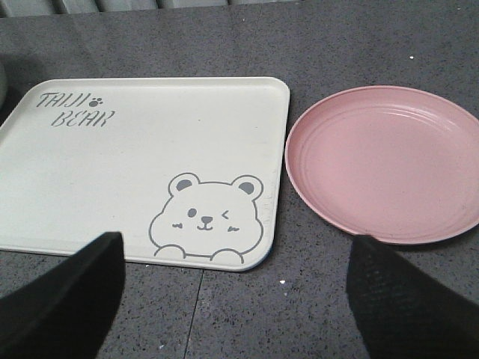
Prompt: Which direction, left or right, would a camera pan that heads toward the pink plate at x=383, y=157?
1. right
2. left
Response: 1. right

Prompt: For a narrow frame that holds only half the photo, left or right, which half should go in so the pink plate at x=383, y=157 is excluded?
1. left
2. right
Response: 1. left

